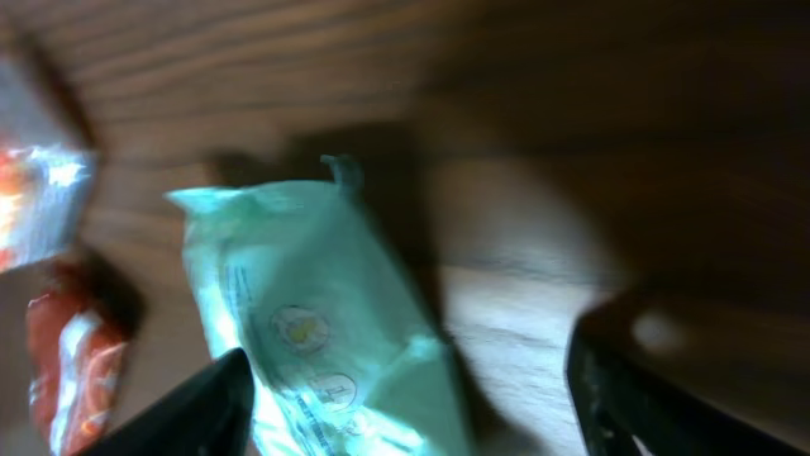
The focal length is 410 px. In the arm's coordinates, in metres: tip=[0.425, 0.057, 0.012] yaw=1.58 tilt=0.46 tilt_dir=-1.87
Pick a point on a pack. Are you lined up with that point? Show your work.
Pack: pixel (304, 316)
Spot straight below the gripper: (418, 353)
Offset right in the picture ≈ -0.024 m
Offset up in the picture ≈ 0.011 m
Picture right, in the arm's axes = (cos(yaw), sin(yaw)) = (cos(1.58), sin(1.58)) = (-0.009, 1.000)
Picture up, in the arm's axes = (-sin(yaw), cos(yaw)) = (-1.000, -0.009)
Move = offset right · picture right + offset up · picture up = -0.024 · (-0.009, 1.000) + 0.011 · (-1.000, -0.009) = (-0.011, -0.024) m
Goal = tip + move = (0.425, 0.057) + (-0.011, -0.024) = (0.414, 0.033) m
Length of the move = √((-0.011)² + (-0.024)²) = 0.026 m
Lined up (within 0.02 m)? 0.026 ≥ 0.02, so no
